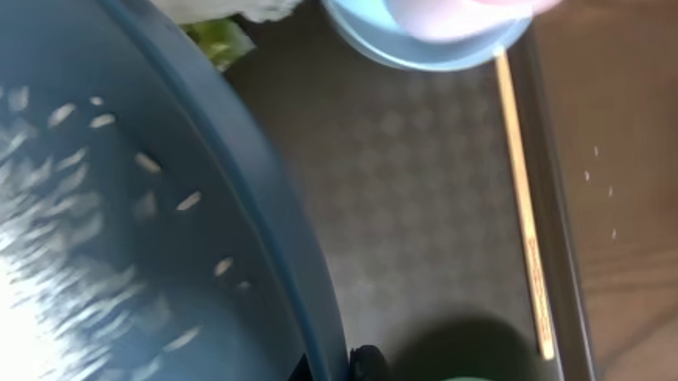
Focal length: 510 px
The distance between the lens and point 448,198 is 0.293 m.
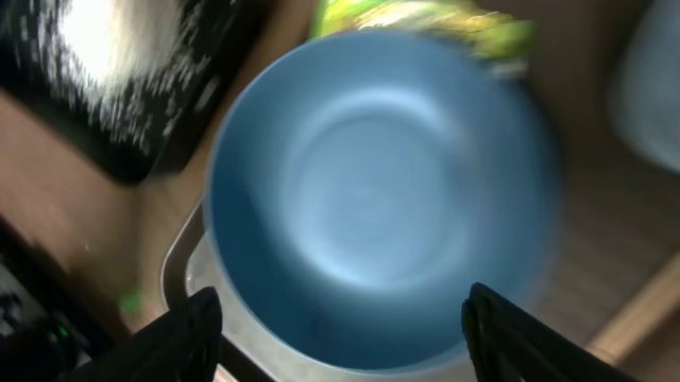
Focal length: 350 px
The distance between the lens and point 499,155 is 0.219 m.
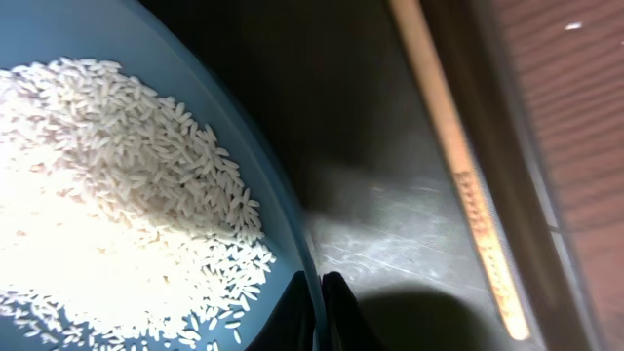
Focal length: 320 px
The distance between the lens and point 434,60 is 0.102 m.
